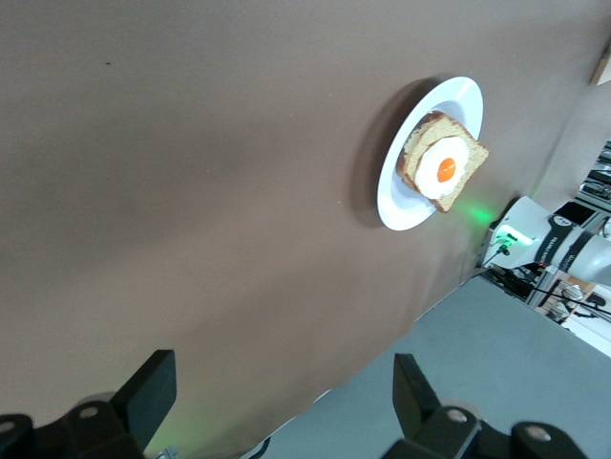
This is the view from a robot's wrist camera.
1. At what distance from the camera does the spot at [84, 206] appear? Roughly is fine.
Approximately 27 centimetres.
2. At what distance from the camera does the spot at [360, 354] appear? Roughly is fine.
Approximately 79 centimetres.
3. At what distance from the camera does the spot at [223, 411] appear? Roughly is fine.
Approximately 55 centimetres.
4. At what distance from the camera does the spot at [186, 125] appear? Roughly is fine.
Approximately 29 centimetres.
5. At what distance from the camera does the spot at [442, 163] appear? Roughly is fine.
Approximately 51 centimetres.
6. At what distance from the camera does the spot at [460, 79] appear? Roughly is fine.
Approximately 45 centimetres.
